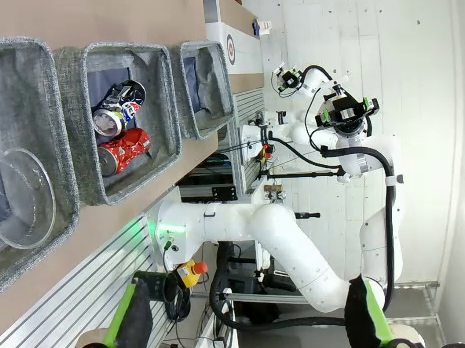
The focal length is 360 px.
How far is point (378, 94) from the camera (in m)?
3.498
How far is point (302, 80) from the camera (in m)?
1.840
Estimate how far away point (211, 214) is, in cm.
101.9
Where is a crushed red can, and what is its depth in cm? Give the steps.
Location: (116, 154)
Endpoints: (116, 139), (129, 163)
Size in the image = √((129 - 116)² + (163 - 139)²) = 27 px
Real size ≈ 4.4 cm
Distance = focal length × real size / size in the image = 360 × 4.4 / 27 = 58.7 cm
